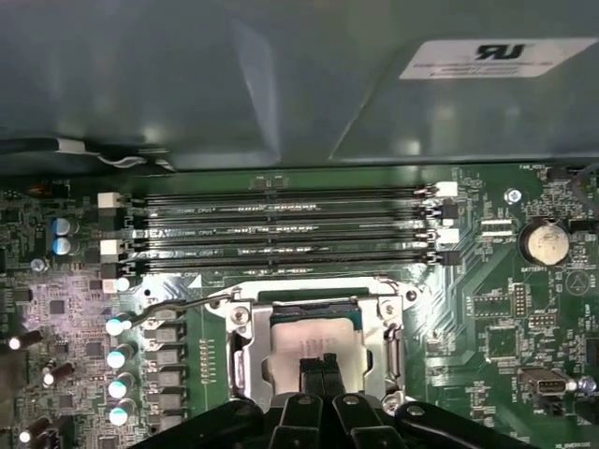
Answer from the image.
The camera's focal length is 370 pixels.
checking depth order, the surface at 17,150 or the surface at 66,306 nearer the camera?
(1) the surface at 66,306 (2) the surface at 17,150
2

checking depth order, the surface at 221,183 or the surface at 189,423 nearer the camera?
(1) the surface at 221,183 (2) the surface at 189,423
2

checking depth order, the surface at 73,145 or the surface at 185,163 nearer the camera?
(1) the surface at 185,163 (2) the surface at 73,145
2

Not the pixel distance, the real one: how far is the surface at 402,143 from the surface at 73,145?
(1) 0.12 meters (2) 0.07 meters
1

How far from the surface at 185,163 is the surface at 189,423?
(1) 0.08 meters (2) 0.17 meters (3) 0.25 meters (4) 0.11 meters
4

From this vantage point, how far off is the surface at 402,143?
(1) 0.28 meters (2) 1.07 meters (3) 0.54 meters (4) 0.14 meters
4

